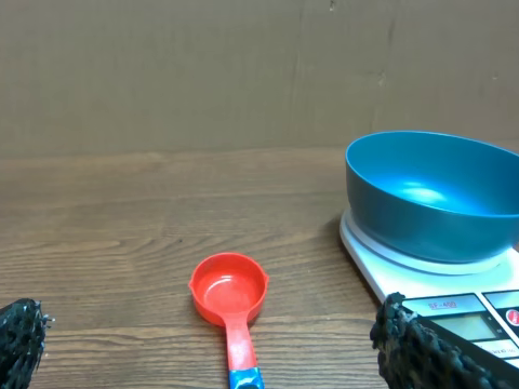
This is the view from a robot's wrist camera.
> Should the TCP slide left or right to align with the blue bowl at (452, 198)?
right
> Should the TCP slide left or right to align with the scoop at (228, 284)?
right
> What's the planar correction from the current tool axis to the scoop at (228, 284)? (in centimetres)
1.3 centimetres right; 14.2 centimetres down
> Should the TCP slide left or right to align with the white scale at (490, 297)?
right
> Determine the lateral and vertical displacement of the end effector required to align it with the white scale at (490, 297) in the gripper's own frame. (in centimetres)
22.8 centimetres right; 13.0 centimetres down
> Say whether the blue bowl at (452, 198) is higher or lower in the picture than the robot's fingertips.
higher
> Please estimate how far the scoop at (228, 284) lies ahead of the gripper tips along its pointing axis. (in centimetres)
18.1 centimetres
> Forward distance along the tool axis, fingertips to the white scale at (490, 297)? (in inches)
5.9 inches
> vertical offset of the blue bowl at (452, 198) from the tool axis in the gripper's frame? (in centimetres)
9.7 centimetres down
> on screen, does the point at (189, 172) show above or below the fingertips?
above
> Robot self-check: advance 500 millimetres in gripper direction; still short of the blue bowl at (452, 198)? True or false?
false
